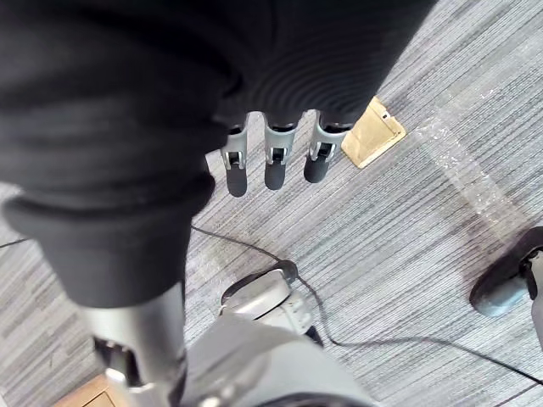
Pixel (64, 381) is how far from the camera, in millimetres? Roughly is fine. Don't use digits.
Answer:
seven hundred fifty-nine millimetres
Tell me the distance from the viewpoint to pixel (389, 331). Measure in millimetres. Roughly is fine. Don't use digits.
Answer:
five hundred thirty-five millimetres
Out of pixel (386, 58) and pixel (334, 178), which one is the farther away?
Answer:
pixel (334, 178)
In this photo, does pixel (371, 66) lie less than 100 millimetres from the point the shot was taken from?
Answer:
yes
